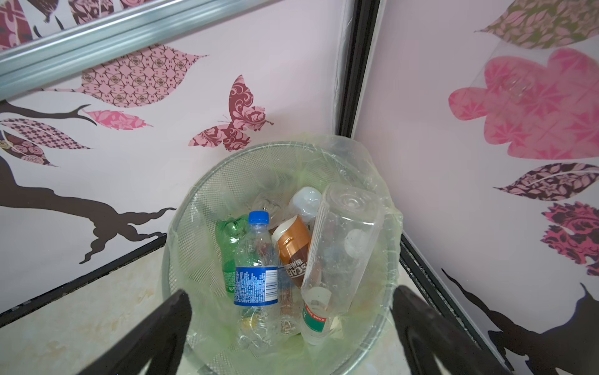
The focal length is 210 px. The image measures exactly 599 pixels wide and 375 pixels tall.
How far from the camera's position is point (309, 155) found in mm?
298

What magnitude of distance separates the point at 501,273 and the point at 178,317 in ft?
1.524

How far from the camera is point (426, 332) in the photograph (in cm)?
7.2

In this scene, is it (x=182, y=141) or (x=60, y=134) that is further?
(x=182, y=141)

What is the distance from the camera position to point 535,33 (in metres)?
0.199

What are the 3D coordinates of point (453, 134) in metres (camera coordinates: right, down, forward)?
(0.245, -0.061, 0.315)

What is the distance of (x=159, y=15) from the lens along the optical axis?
236 mm

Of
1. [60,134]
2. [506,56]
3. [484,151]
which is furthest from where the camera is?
[60,134]

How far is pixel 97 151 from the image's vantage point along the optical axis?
36.2 centimetres

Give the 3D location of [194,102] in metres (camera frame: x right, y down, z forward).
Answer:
(-0.173, -0.127, 0.378)

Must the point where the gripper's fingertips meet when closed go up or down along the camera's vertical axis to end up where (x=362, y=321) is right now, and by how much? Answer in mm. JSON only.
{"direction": "down", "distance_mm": 84}

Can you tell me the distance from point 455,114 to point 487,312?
36.3cm

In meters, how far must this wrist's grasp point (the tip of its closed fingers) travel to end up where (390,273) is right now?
0.160

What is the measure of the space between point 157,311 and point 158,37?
28.5 cm

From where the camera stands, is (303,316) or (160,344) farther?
(303,316)

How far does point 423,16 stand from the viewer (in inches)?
11.37

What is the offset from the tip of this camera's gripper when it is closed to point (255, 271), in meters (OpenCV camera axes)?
(-0.043, 0.059, 0.171)

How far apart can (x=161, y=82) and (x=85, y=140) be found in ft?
0.508

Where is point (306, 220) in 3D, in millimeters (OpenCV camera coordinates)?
(28, 68, 360)

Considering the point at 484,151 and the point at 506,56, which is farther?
the point at 484,151

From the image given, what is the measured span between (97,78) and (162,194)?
0.268 metres

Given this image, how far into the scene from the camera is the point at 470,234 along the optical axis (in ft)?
1.178

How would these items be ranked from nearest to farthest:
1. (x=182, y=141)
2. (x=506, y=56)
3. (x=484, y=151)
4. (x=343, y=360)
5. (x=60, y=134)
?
(x=343, y=360)
(x=506, y=56)
(x=484, y=151)
(x=60, y=134)
(x=182, y=141)

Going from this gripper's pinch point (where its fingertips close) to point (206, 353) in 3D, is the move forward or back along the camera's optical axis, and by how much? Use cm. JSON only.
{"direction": "forward", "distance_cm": 10.9}

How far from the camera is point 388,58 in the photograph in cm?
37.5

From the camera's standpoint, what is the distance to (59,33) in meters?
0.236

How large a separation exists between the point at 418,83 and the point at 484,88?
0.094 metres
